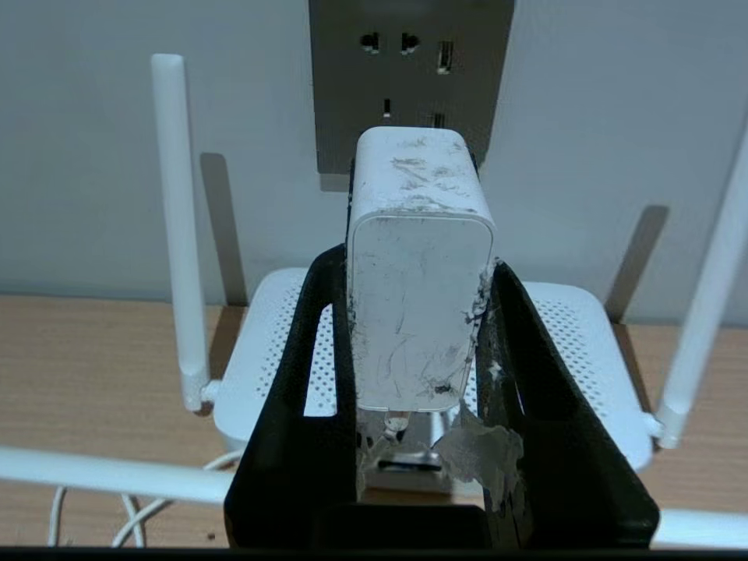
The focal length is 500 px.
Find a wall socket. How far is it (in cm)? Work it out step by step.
Pixel: (412, 71)
Endpoints: (312, 96), (498, 96)
Apparent size = 498 - 312 = 186 px
Actual size ≈ 8.9 cm
Distance from the camera = focal length * actual size / apparent size = 500 * 8.9 / 186 = 23.9 cm
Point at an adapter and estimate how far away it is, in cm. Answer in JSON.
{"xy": [414, 281], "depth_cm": 10.4}
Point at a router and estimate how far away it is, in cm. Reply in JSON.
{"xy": [568, 327], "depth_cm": 28.4}
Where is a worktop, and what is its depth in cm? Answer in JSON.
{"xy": [22, 351], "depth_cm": 32.4}
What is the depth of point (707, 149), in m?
0.284
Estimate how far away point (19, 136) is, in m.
0.290
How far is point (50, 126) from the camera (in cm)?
28.3
